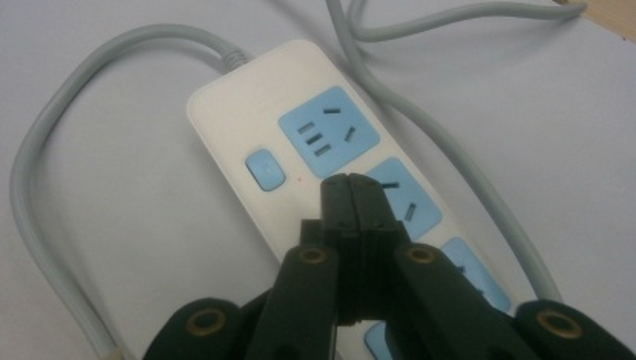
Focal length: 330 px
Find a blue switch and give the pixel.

(265,170)

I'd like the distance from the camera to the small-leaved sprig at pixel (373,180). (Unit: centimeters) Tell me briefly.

I can't find the small-leaved sprig in this picture.

